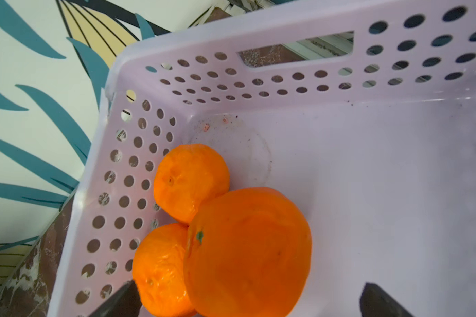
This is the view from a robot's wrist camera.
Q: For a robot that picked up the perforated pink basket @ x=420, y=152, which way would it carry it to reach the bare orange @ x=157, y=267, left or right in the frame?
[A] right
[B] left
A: B
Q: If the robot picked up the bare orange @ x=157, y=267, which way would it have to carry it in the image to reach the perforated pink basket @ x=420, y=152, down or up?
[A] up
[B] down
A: A
